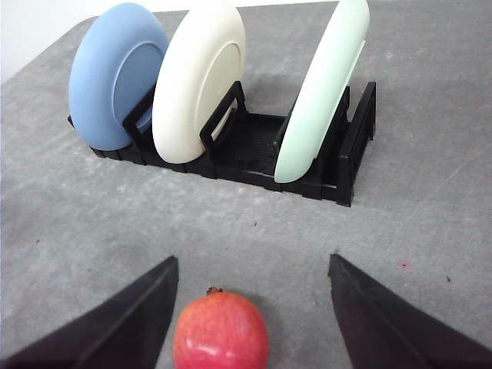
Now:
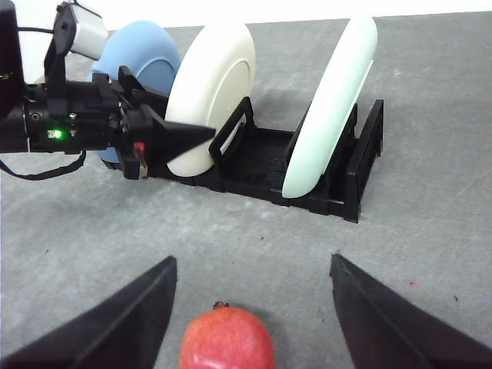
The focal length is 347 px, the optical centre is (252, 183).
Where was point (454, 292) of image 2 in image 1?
[447, 273]
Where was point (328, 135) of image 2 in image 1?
[320, 118]
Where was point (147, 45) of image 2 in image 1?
[134, 28]
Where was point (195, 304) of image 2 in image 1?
[189, 290]
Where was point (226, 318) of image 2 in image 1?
[219, 303]
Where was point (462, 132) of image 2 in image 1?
[454, 114]
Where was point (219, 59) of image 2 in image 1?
[208, 41]
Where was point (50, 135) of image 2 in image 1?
moved
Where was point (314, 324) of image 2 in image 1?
[308, 308]
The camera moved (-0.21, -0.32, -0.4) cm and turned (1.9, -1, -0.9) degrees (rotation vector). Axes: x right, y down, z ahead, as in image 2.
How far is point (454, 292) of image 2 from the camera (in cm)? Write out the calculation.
Match in image 1: (447, 273)
Lens distortion: small
With the camera's turn undone = (447, 273) rotated by (-1.9, 1, 0.9) degrees = (455, 290)
Parallax in y = 290 - 292 = -2 px, too small to triangulate
Estimated depth ~ 30.9 cm
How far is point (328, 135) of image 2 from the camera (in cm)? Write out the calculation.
Match in image 1: (320, 118)
Lens distortion: small
With the camera's turn undone = (320, 118) rotated by (-1.9, 1, 0.9) degrees = (327, 131)
Parallax in y = 131 - 135 = -4 px, too small to triangulate
Estimated depth ~ 28.5 cm
